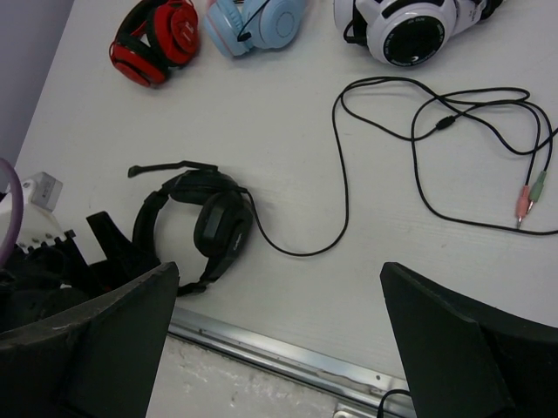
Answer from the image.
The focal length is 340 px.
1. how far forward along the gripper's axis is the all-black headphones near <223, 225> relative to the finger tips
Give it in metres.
0.179m.
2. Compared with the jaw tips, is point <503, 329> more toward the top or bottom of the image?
Bottom.
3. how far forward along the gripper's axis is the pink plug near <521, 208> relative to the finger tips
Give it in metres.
0.151m.
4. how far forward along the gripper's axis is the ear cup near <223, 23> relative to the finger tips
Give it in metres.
0.432m.
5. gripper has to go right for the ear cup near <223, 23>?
No.
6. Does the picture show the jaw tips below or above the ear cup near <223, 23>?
Below.
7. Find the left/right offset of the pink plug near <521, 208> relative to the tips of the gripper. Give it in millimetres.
248mm right.
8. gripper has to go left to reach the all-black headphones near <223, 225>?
Yes.
